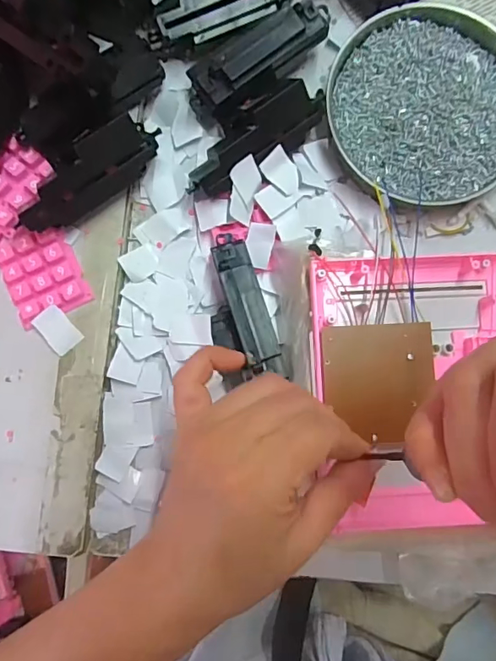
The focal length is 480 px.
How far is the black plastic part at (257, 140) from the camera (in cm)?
31.3
